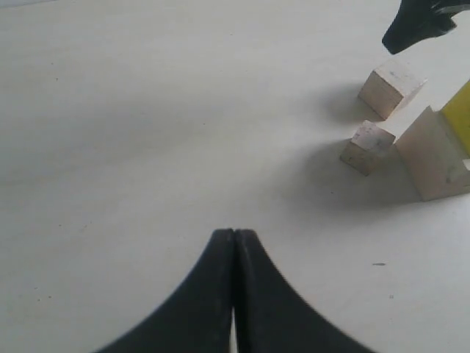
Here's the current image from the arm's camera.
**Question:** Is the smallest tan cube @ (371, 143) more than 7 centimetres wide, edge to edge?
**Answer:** no

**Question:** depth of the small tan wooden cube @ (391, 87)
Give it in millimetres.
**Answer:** 435 millimetres, roughly.

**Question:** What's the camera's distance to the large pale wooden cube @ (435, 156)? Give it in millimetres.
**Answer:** 388 millimetres or so.

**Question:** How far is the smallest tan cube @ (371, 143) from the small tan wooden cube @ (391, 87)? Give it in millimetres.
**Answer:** approx 83 millimetres

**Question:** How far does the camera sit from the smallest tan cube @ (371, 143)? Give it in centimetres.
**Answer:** Depth: 40.3 centimetres.

